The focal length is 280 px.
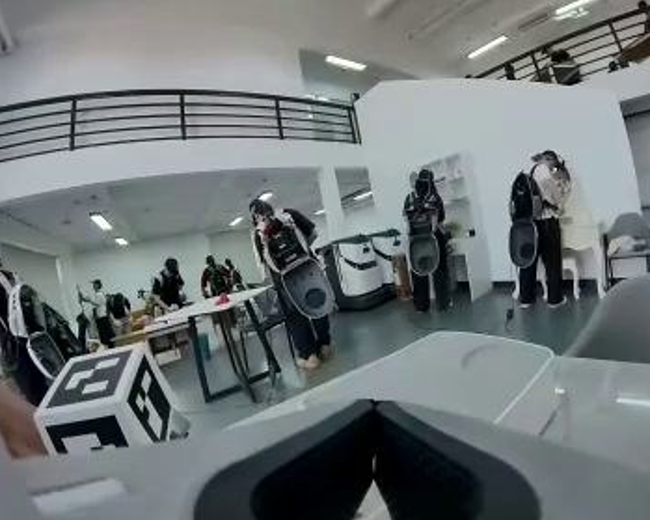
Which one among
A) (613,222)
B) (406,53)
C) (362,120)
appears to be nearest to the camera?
(613,222)

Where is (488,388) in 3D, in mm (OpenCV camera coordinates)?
(157, 129, 232)

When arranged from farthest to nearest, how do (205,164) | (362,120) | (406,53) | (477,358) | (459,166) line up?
(406,53) > (362,120) > (205,164) > (459,166) > (477,358)

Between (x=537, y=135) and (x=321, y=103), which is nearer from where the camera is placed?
(x=537, y=135)

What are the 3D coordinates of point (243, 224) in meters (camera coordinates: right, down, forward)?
(-1.842, -0.787, 6.335)

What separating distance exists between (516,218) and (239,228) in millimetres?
5489

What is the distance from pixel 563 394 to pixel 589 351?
0.983ft

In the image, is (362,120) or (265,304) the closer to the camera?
(265,304)

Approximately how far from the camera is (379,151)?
13.866 ft

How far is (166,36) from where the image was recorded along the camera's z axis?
355.6 centimetres

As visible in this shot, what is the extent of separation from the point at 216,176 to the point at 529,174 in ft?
13.06

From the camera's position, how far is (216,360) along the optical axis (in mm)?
3038

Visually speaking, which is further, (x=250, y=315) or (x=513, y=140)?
(x=513, y=140)

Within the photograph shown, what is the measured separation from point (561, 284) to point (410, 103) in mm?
3063

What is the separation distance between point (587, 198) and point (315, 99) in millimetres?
4312

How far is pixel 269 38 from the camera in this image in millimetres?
4173

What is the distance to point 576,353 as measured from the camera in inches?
17.55

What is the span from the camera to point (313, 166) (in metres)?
4.34

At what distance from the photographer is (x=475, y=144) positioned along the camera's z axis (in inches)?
117.05

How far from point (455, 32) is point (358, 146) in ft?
13.59

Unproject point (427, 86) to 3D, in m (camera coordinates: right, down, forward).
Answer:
(1.305, -2.369, 3.292)

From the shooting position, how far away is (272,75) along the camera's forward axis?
13.848 feet

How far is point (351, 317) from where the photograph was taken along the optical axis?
3.61 meters
